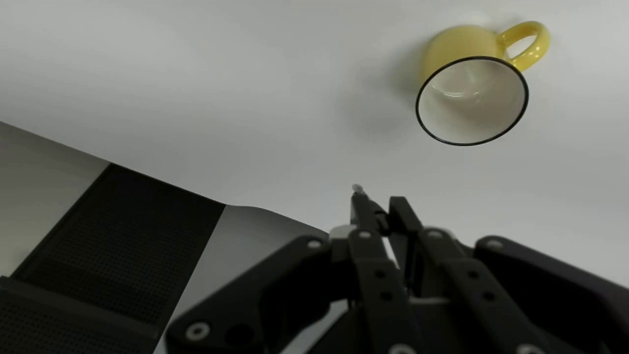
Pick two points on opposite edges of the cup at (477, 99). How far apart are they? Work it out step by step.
Physical span ≈ 11.2 cm
Edge pixels: (470, 145), (489, 30)
Apparent span = sqrt((489 - 470)^2 + (145 - 30)^2) = 117 px
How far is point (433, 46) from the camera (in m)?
0.367
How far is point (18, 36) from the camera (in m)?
0.483
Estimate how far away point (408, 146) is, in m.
0.489
